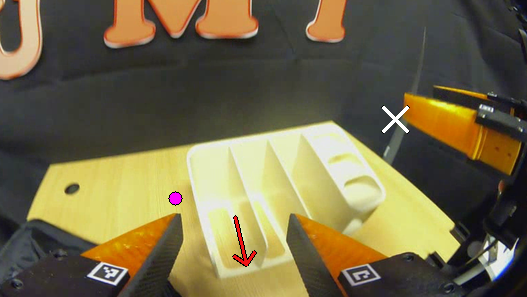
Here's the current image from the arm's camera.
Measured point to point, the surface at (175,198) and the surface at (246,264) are 25.4 centimeters apart.
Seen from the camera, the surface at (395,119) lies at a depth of 93.4 centimeters.
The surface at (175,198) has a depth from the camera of 49.9 centimeters.
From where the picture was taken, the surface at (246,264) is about 38.1 centimeters away.
